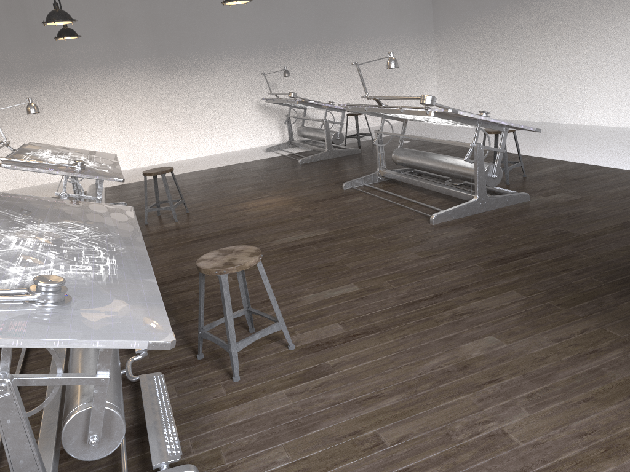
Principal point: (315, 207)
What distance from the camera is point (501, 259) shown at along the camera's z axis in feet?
11.5

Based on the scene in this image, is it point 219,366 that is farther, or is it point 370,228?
point 370,228

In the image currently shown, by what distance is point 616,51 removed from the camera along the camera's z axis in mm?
7384

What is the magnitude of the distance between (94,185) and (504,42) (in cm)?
706

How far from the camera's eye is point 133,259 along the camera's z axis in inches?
91.5

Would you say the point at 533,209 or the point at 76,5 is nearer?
the point at 533,209

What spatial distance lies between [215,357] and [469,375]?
1222mm

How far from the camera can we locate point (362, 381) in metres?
2.36

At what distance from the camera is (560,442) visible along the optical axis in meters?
1.87

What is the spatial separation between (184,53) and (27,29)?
2425mm

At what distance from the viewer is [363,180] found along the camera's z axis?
237 inches

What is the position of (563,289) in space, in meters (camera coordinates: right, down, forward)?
(1.36, 0.45, 2.98)

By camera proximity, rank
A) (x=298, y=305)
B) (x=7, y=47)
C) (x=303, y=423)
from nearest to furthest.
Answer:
(x=303, y=423)
(x=298, y=305)
(x=7, y=47)

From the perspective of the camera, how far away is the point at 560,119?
8.52m

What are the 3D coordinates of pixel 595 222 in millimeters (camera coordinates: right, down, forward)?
(2036, 106, 3959)

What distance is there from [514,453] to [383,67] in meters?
9.78

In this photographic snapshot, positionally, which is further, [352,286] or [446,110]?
[446,110]

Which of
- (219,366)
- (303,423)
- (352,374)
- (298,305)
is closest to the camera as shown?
(303,423)

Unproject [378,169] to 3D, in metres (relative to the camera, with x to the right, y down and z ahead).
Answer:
(0.71, -0.42, 6.03)

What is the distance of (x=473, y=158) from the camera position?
6726 mm

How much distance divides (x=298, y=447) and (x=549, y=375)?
3.52 feet

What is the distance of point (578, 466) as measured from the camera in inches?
69.0

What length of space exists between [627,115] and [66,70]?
8481 millimetres
